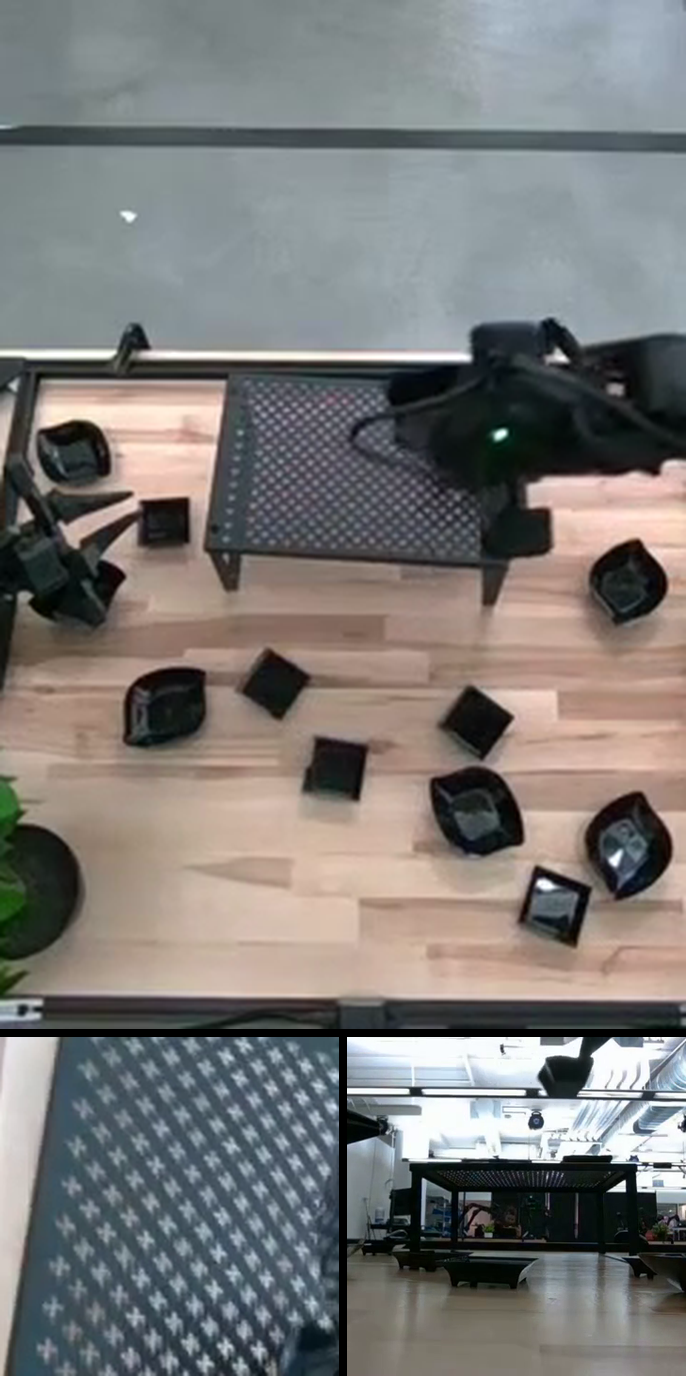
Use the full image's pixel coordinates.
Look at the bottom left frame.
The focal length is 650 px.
range to the point at (243,1160) - 0.295 metres.
viewer distance to the point at (5,1164) - 0.401 metres.
true distance the point at (243,1160) to the point at (5,1164) - 0.163 metres.
depth to the point at (209,1360) - 0.274 metres.
estimated depth of the point at (171,1170) - 0.284 metres.
farther from camera (the point at (0,1230) vs the point at (151,1090)) - The point at (0,1230).
the point at (199,1240) z distance from camera - 0.282 metres.
